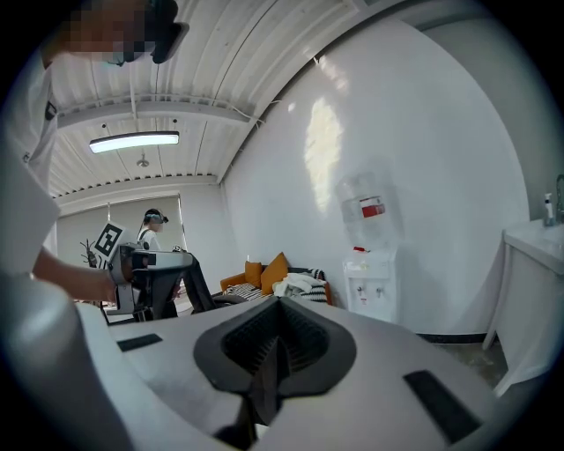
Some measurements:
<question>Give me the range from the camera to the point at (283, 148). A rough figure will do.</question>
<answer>Roughly 140 centimetres from the viewpoint.</answer>
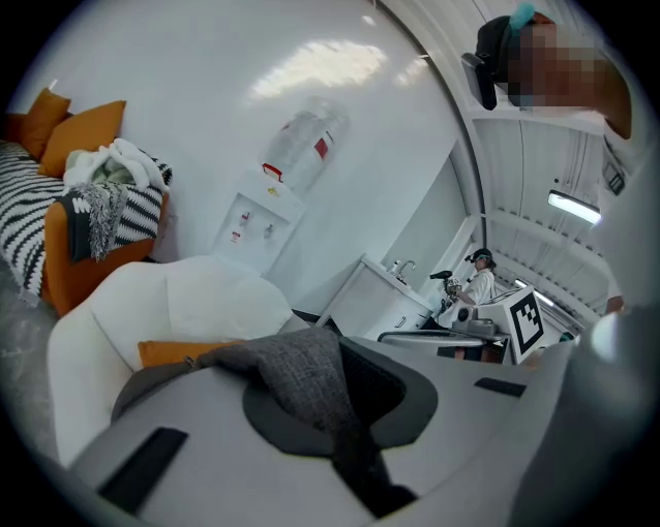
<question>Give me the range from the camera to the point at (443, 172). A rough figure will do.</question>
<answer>Roughly 153 centimetres from the viewpoint.</answer>
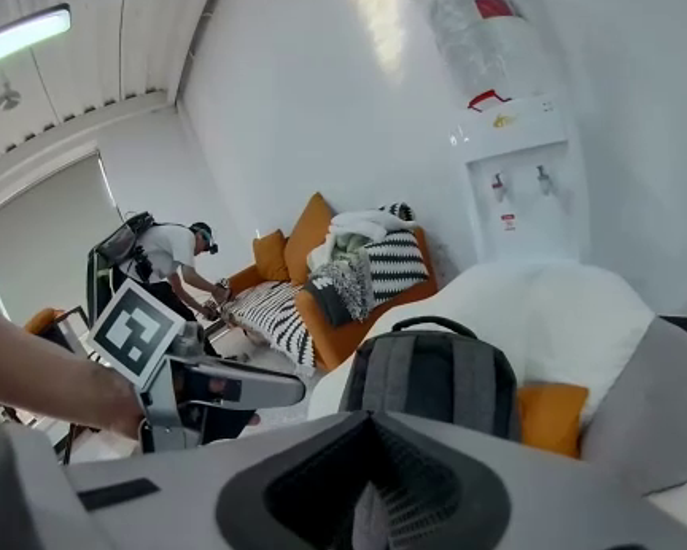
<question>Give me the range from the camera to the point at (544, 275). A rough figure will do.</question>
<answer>Roughly 39 centimetres from the viewpoint.</answer>
